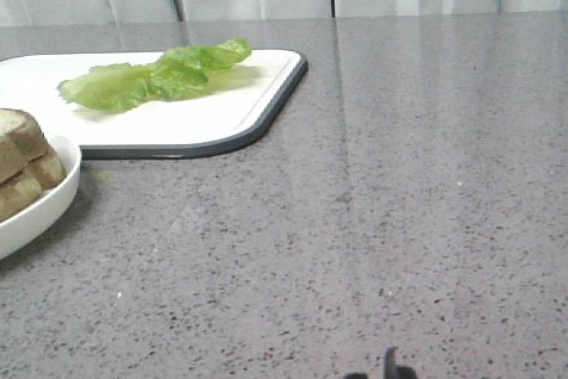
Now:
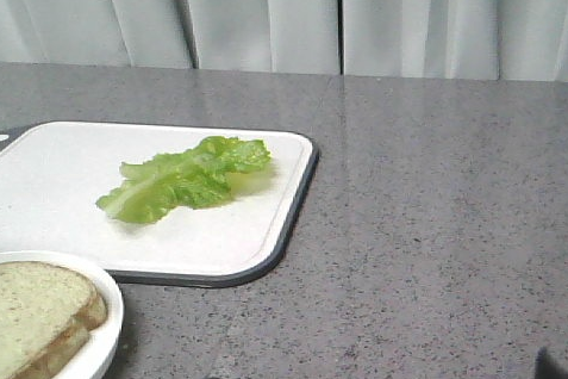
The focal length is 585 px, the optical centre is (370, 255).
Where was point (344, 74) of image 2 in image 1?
[336, 17]
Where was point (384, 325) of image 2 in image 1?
[380, 177]
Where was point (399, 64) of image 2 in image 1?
[393, 6]
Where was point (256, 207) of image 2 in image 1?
[237, 97]
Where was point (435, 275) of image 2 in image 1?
[438, 139]
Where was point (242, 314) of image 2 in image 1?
[216, 175]
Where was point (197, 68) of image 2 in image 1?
[183, 21]
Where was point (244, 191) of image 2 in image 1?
[224, 88]
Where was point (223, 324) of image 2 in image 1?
[193, 184]
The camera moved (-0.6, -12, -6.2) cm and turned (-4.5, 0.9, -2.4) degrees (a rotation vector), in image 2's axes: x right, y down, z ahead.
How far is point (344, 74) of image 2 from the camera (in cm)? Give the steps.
Match in image 1: (336, 17)
Lens distortion: small
Corrected for the turn = (336, 17) rotated by (4.5, -0.9, 2.4) degrees = (337, -40)
Parallax in y = -40 - 74 = -114 px
Pixels from centre = -40 - 255 = -295 px
Depth = (focal length * move down - pixels from centre * move ahead) / parallax = (585 * (-12) - (-295) * (-6.2)) / (-114) = (-7020 - 1829) / (-114) = -8849 / (-114) = 77.6 cm
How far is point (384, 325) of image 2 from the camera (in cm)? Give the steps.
Match in image 1: (380, 177)
Lens distortion: small
Corrected for the turn = (380, 177) rotated by (4.5, -0.9, 2.4) degrees = (375, 130)
Parallax in y = 130 - 325 = -195 px
Pixels from centre = 130 - 255 = -125 px
Depth = (focal length * move down - pixels from centre * move ahead) / parallax = (585 * (-12) - (-125) * (-6.2)) / (-195) = (-7020 - 775) / (-195) = -7795 / (-195) = 40.0 cm
